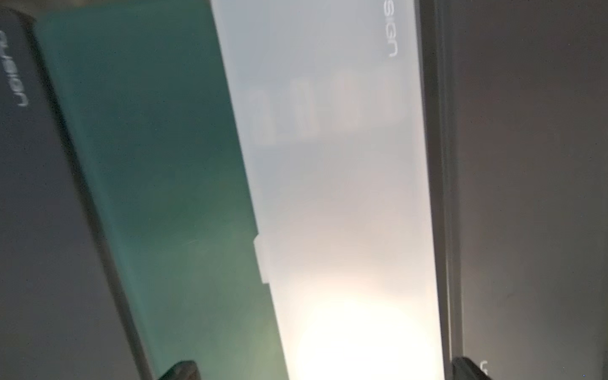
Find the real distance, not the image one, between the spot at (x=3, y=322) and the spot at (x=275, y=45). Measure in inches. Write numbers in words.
seven inches

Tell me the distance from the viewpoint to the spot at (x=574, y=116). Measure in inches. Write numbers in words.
four inches

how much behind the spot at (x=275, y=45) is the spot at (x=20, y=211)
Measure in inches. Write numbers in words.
one inch

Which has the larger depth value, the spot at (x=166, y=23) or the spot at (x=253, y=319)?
the spot at (x=253, y=319)

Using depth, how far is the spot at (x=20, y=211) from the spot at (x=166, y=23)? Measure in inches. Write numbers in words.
four inches

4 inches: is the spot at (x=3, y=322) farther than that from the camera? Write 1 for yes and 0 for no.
1

